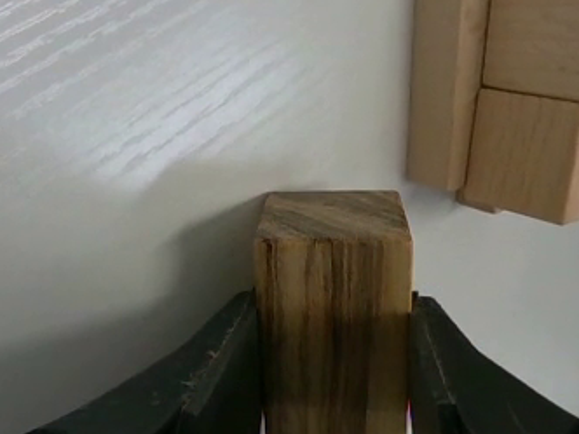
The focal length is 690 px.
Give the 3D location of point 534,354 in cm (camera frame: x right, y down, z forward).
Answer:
(10.0, 5.6, 26.9)

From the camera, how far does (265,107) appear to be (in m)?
0.144

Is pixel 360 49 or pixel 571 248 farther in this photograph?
pixel 571 248

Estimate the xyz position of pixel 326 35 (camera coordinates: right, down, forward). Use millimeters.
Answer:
(8, -40, 150)

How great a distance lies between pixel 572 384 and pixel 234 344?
247 millimetres

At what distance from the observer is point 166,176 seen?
0.133 meters

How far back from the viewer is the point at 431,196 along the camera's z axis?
192 mm

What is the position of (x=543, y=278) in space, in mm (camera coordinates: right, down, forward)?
(99, 24, 257)

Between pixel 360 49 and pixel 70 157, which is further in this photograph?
pixel 360 49

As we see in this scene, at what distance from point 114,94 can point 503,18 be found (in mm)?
98

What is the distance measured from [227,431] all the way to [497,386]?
42 millimetres

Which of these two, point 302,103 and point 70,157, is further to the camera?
point 302,103

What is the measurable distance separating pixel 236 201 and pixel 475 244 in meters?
0.100

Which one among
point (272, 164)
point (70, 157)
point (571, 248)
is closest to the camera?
point (70, 157)

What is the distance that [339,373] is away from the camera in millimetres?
133

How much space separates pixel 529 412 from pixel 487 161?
0.106 metres

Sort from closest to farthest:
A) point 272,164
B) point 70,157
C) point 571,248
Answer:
point 70,157, point 272,164, point 571,248

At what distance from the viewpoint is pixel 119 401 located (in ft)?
0.299

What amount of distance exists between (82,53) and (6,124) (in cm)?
1.7

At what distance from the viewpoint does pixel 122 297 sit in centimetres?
13.3

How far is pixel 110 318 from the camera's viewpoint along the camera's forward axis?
0.133 meters

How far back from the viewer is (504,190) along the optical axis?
174mm

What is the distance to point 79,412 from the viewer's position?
0.088m
